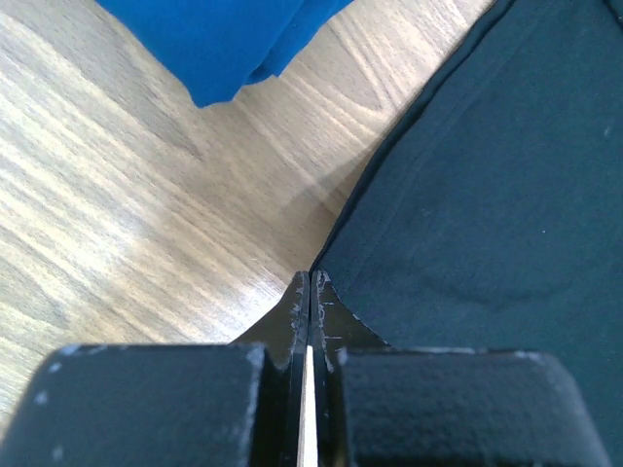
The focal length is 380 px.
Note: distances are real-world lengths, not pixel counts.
How far would I have to move to get from the spot at pixel <424, 406> to the spot at pixel <303, 28> in a straight line? Tell me briefly. -> Close to 14.5 cm.
How far would I have to move to get from the spot at pixel <604, 67> to the spot at pixel <137, 109> in a straight line? Tell me briefly. -> Close to 24.9 cm.
How far would I have to move to get from the spot at pixel <310, 24> to the spot at pixel <435, 190> in a straight line? Tell me briefly. -> Close to 10.3 cm.
Depth-wise, the spot at pixel <303, 28> or the spot at pixel <435, 190>: which comes first? Answer in a sentence. -> The spot at pixel <303, 28> sits closer.
